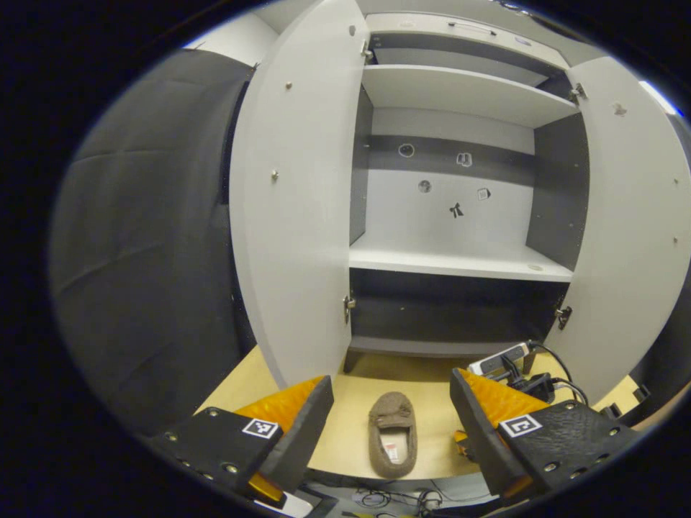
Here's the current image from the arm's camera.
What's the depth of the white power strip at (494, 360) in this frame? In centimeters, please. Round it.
27 cm.

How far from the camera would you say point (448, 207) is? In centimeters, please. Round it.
60 cm.

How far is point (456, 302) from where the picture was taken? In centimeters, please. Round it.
62 cm.

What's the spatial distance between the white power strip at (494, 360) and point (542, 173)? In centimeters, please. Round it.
58 cm.

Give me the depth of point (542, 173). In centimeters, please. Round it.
42 cm.

